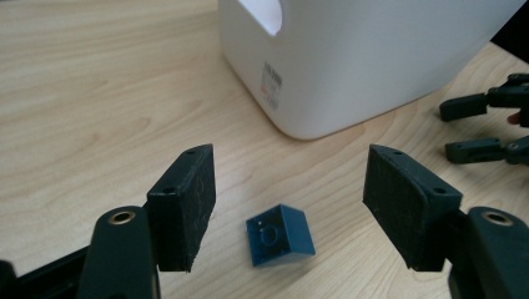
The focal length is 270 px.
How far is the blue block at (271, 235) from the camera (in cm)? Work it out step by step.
Actual size: about 4.1 cm
Edge pixels: (248, 240), (308, 229)
Size in the image = sqrt((308 - 248)^2 + (240 - 229)^2) = 61 px
Distance = focal length * actual size / size in the image = 270 * 4.1 / 61 = 18.1 cm
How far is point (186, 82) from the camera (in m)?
0.273
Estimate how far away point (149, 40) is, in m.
0.304
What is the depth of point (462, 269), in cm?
6.3
